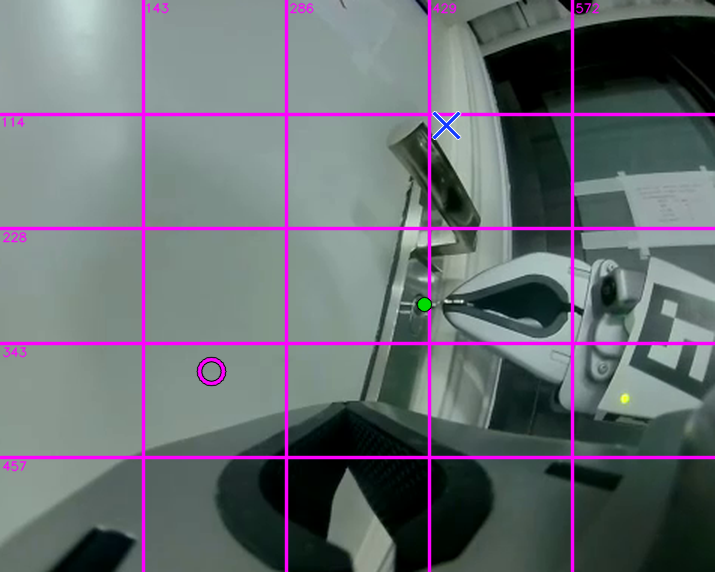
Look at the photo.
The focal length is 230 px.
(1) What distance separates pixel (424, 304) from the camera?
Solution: 22.0 cm
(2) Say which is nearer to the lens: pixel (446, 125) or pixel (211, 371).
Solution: pixel (211, 371)
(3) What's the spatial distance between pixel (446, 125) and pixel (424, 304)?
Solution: 31.7 cm
